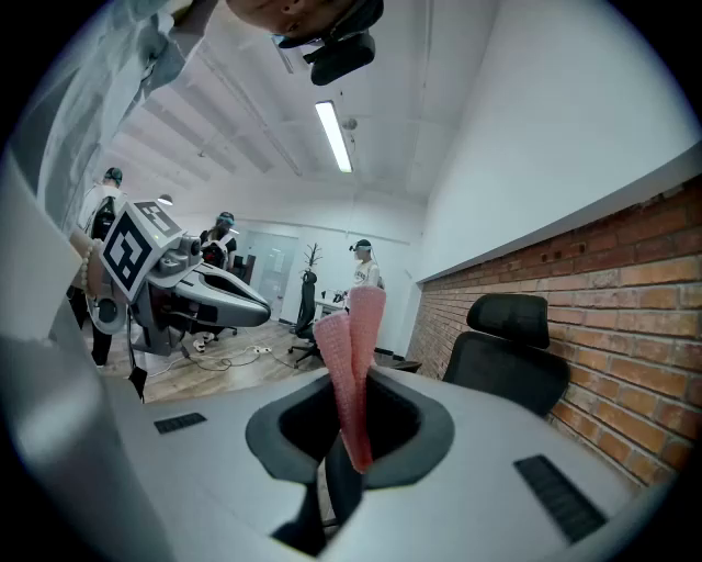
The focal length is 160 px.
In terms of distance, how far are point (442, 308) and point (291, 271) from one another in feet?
9.90

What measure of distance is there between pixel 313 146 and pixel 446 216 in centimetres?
269.9

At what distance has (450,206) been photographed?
62.42 inches

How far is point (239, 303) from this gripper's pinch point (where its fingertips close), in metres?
0.14

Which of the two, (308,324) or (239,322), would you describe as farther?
(308,324)

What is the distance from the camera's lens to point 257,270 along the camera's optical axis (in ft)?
12.25

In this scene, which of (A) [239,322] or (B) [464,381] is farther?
(B) [464,381]

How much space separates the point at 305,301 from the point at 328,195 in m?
2.60

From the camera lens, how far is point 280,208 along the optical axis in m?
3.63

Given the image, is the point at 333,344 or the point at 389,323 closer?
the point at 333,344

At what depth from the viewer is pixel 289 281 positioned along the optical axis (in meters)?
3.48

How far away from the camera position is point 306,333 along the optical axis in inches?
78.84

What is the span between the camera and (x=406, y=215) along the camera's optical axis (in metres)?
3.15

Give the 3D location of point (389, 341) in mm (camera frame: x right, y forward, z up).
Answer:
(692, 3036, -1181)

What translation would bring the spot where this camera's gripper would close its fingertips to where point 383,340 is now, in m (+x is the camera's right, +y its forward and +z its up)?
(0.573, 2.952, -1.109)

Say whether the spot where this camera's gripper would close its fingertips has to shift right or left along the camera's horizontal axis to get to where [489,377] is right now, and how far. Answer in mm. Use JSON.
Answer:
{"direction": "right", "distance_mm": 561}

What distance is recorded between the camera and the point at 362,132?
2.04m

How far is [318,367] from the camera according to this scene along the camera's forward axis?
2078mm

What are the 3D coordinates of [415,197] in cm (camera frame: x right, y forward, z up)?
(128.7, 314.2, 176.8)

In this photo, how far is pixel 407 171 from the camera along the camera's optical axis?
2684 mm

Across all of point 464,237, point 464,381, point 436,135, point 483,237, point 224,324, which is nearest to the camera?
point 224,324

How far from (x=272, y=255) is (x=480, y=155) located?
4056 mm

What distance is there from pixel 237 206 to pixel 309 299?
3965 mm

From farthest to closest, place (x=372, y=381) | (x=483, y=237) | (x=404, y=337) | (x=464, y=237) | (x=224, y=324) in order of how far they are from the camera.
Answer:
(x=404, y=337), (x=464, y=237), (x=483, y=237), (x=224, y=324), (x=372, y=381)

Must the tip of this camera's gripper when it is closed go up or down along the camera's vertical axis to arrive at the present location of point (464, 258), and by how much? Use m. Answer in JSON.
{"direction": "up", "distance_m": 0.217}

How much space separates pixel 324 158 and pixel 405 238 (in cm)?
230.0

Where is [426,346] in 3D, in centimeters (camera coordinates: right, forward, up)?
(88.8, 186.1, -80.8)
